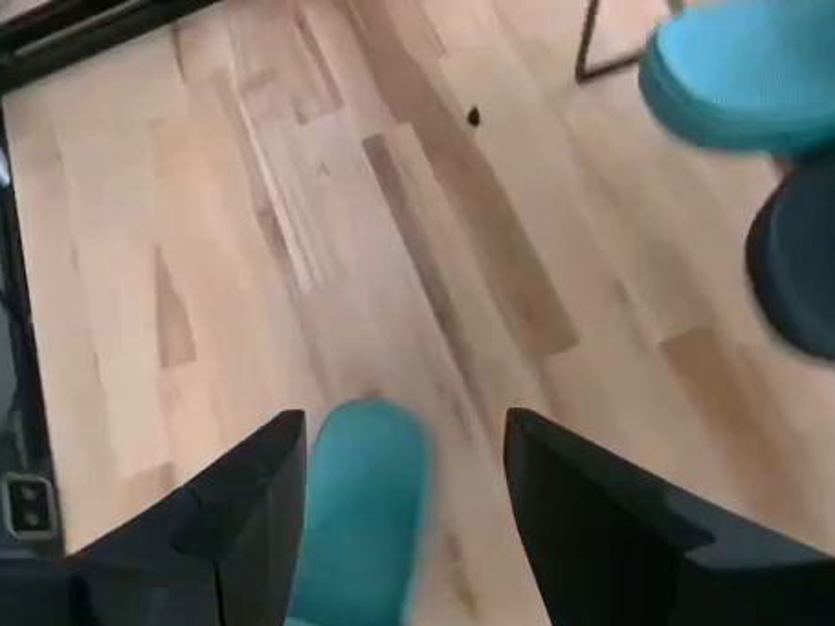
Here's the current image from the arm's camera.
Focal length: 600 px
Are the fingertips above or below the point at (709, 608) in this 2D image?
Above

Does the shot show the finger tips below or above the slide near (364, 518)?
Above

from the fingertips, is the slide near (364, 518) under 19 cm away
No

